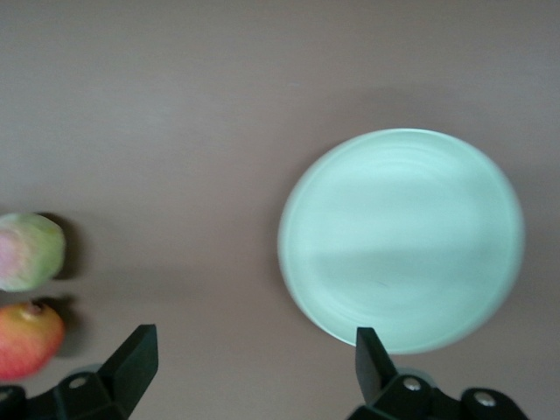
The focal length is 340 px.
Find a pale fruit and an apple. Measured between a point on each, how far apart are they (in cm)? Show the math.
Pale fruit: pixel (28, 251), depth: about 31.8 cm
Apple: pixel (26, 338), depth: about 34.1 cm
Offset in the image plane: about 9.3 cm
Depth offset = 34.1 - 31.8 = 2.3 cm
Straight-line distance = sqrt(offset in the image plane^2 + depth offset^2) = sqrt(9.3^2 + 2.3^2) = 9.6 cm
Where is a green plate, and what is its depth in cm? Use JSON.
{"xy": [402, 236], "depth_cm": 34.3}
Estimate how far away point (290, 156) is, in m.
0.34
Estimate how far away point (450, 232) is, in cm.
33.9
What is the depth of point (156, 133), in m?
0.35
